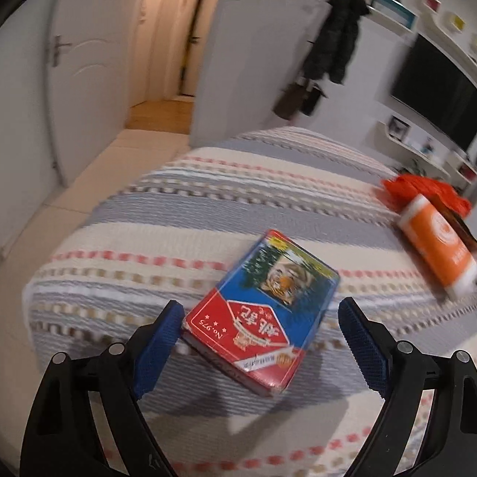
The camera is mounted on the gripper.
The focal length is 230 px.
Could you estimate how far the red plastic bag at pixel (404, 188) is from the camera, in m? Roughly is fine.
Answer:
0.26 m
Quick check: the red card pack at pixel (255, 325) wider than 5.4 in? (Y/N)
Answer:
N
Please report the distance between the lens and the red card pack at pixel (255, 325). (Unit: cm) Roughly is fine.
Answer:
11 cm
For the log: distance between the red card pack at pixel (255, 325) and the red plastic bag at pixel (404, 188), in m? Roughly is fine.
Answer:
0.28 m
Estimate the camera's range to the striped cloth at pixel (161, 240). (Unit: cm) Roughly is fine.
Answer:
15 cm
